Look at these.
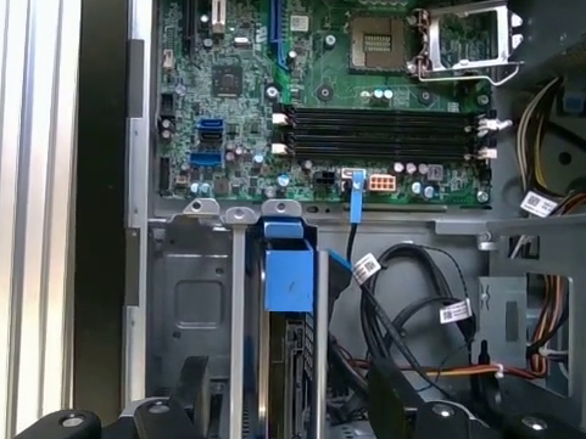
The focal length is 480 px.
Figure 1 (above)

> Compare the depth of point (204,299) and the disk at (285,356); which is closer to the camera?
The disk at (285,356).
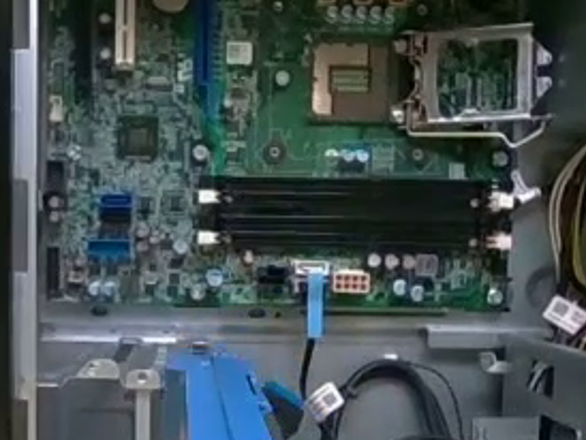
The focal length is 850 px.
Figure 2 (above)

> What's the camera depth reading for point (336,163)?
Approx. 456mm.
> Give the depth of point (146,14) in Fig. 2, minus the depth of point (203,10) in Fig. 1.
96mm.
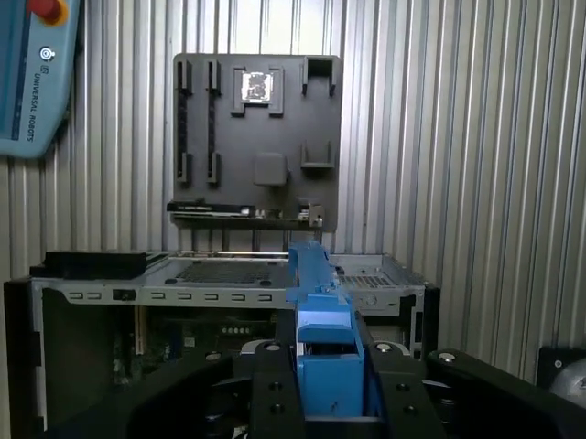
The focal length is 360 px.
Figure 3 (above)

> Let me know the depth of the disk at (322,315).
Approx. 134mm.
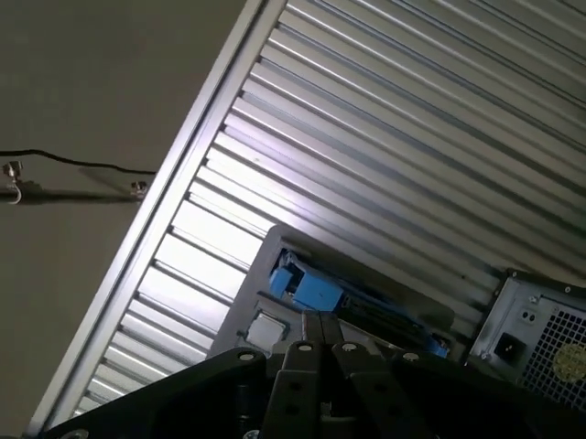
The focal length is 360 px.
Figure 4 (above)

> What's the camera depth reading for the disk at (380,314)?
Approx. 228mm.
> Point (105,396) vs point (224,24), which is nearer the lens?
Point (105,396).
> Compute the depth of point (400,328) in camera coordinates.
Approx. 228mm.
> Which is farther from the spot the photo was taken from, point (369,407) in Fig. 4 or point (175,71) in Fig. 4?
Point (175,71) in Fig. 4.
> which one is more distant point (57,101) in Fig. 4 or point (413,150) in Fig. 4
Point (57,101) in Fig. 4.
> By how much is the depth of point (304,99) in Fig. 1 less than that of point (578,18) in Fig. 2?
66mm.
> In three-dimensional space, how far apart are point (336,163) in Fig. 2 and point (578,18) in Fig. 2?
Approx. 130mm.
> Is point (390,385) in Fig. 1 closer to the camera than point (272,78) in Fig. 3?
Yep.
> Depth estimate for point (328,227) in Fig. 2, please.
Approx. 448mm.
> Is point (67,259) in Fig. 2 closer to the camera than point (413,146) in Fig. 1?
Nope.
